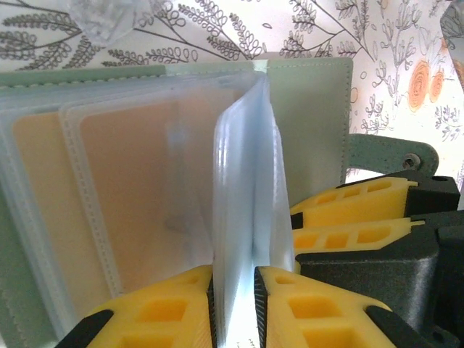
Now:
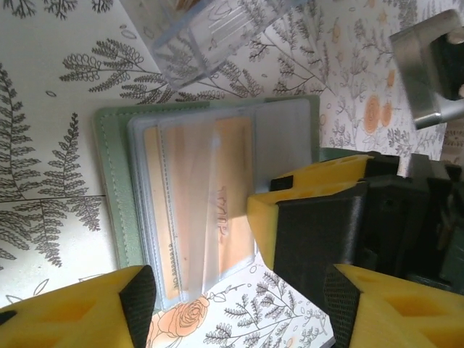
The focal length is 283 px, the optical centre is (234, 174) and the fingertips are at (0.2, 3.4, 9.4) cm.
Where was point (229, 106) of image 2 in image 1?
[203, 75]
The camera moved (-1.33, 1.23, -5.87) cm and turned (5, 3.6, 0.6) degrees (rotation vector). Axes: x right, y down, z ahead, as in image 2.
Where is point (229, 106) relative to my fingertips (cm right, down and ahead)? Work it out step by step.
Same point in image 1: (203, 75)
Lens distortion: small
Corrected for the turn = (203, 75) rotated by (-5, -3.6, -0.6) degrees = (185, 102)
Disparity in x = 185 - 229 = -44 px
Pixels from centre = 185 - 234 = -49 px
Depth = (focal length * move right - pixels from centre * move ahead) / disparity = (283 * (-1.33) - (-49) * (-5.87)) / (-44) = (-376.39 - 287.63) / (-44) = -664.02 / (-44) = 15.1 cm
Right of the camera = (x - centre x) * depth / focal length = (229 - 234) * 15.1 / 283 = -0.3 cm
Down from the camera = (y - centre y) * depth / focal length = (106 - 174) * 15.1 / 283 = -3.6 cm
From the fingertips = (right, down, depth) - fingertips = (-0.3, -3.6, 15.1) - (0.2, 3.4, 9.4) = (-0.5, -7.0, 5.7) cm
Between the fingers? no
